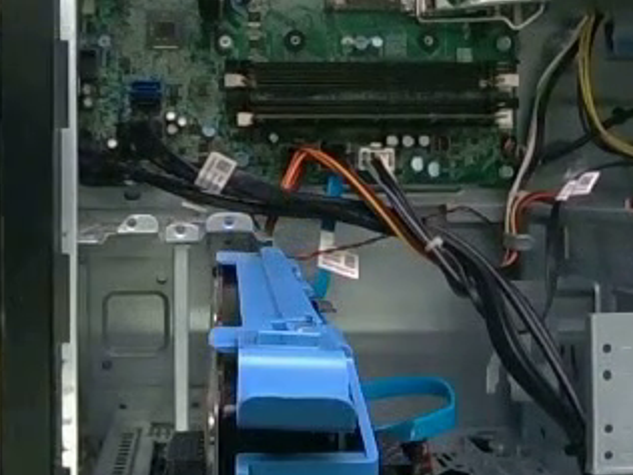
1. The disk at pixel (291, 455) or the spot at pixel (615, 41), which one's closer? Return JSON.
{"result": "disk at pixel (291, 455)"}
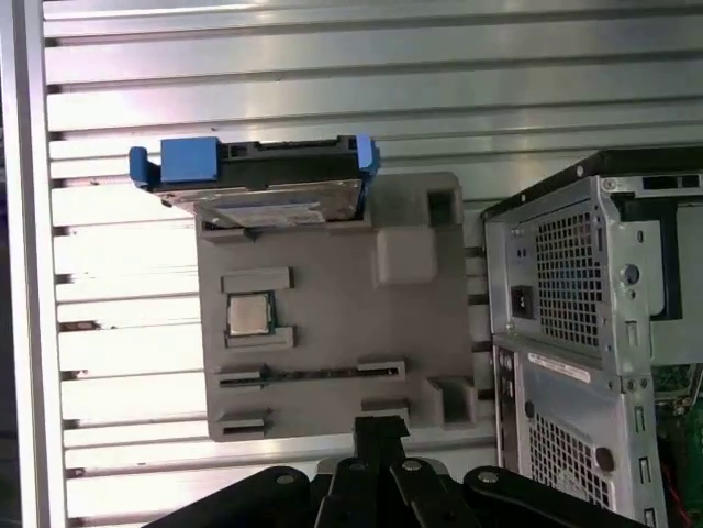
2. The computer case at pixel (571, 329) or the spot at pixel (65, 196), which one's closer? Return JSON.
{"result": "computer case at pixel (571, 329)"}
